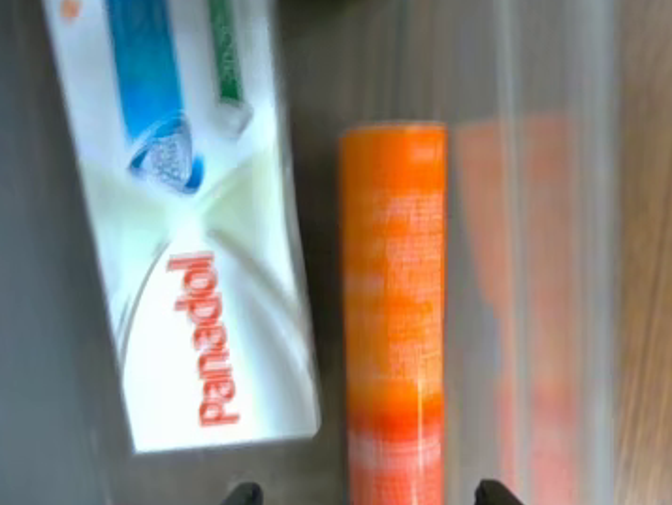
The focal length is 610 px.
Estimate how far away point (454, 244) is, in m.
0.192
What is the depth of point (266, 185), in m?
0.157
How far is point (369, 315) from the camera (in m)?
0.161
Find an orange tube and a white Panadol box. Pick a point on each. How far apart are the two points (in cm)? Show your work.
Orange tube: at (392, 155), depth: about 15.2 cm
White Panadol box: at (160, 31), depth: about 14.2 cm
Gap across the image: about 6.1 cm
Depth gap = 15.2 - 14.2 = 1.0 cm
Total distance = sqrt(gap across the image^2 + depth gap^2) = sqrt(6.1^2 + 1.0^2) = 6.2 cm
